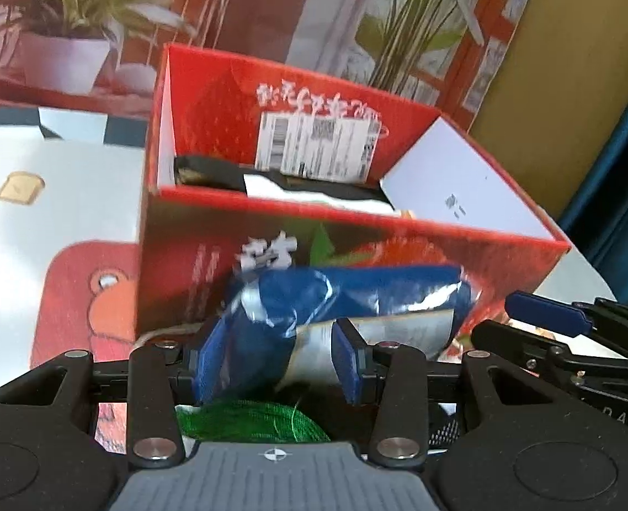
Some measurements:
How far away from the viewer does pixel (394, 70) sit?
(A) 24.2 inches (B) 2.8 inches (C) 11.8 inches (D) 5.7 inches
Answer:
A
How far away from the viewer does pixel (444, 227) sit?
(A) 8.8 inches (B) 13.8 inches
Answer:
A
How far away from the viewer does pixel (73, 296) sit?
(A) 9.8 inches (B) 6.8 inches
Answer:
A
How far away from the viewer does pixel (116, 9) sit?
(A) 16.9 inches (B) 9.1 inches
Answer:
A
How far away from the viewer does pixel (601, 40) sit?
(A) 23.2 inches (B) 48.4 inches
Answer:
A
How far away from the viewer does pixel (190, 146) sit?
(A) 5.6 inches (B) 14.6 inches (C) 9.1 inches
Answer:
B
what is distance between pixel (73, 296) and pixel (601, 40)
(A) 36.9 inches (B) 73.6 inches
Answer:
A
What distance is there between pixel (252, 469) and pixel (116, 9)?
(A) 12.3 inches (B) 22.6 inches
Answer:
B
